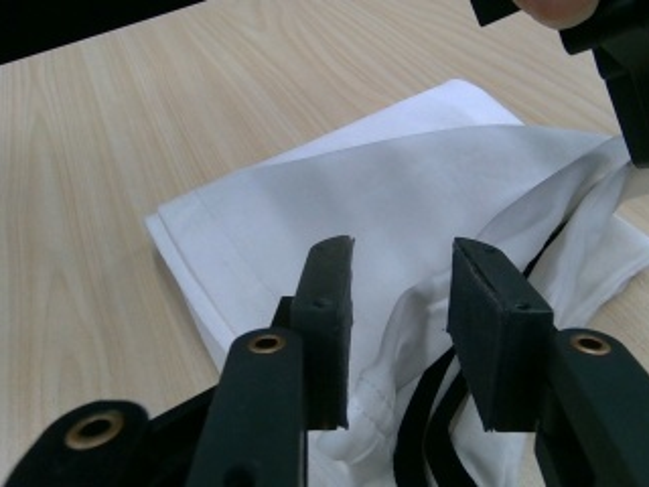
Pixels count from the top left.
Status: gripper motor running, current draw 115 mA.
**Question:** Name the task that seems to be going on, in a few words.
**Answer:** Handling or folding white fabric.

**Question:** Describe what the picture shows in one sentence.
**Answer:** Black gripper jaws reach over a partly folded white cloth with black strips on a light wood-grain surface, while another black device and a fingertip appear at the upper right.

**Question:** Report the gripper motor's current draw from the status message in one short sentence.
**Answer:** The gripper motor's current draw is 115 mA.

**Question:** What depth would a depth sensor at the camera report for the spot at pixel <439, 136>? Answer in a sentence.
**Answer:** The depth of the spot at pixel <439, 136> is 220 millimeters.

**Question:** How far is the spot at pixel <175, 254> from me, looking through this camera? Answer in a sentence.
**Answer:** The camera sees the spot at pixel <175, 254> at a depth of 215 millimeters.

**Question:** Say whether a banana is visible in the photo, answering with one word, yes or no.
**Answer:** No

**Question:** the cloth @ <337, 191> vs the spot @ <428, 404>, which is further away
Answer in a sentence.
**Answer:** For the cloth @ <337, 191> versus the spot @ <428, 404>, the deeper object is the cloth.

